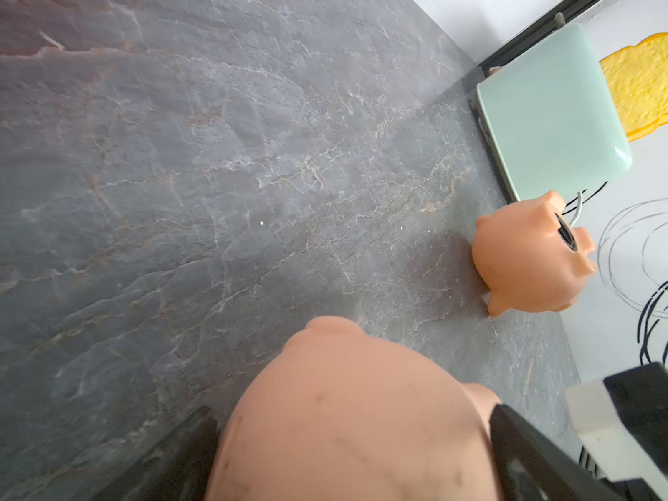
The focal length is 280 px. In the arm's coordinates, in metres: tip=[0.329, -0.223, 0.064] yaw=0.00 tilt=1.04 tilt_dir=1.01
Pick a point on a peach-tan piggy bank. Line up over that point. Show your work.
Peach-tan piggy bank: pixel (533, 263)
Where the gripper would land: (351, 412)
Error right in the image ≈ 0.237 m
Error up in the image ≈ 0.100 m
Image right, in the arm's axes = (cos(yaw), sin(yaw)) = (cos(0.00), sin(0.00)) = (1.000, 0.000)
Image up, in the arm's axes = (-sin(yaw), cos(yaw)) = (0.000, 1.000)
Move = error right · image right + error up · image up = 0.237 · (1.000, 0.000) + 0.100 · (0.000, 1.000) = (0.237, 0.100) m
Goal = tip + move = (0.329, -0.223) + (0.237, 0.100) = (0.566, -0.123) m
Length of the move = √(0.237² + 0.100²) = 0.257 m
Lined up before the move (within 0.02 m)? 0.257 ≥ 0.02, so no
